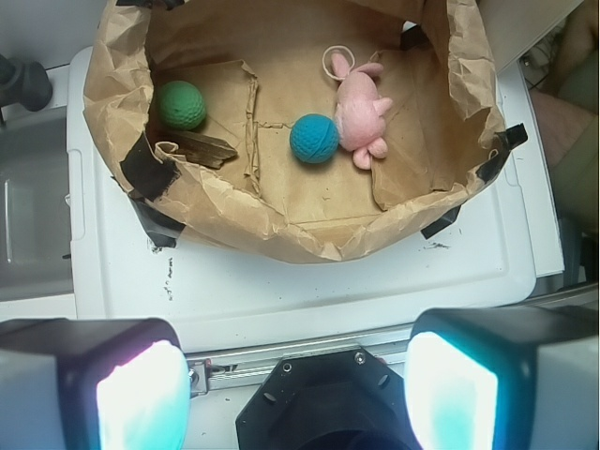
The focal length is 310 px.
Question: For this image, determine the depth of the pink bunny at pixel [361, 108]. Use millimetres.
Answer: approximately 244 mm

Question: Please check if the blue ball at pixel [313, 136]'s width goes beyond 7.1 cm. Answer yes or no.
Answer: no

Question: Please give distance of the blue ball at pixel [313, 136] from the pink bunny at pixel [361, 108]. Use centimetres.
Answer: approximately 4.5 cm

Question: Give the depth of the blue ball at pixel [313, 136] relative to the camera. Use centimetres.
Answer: approximately 24.3 cm

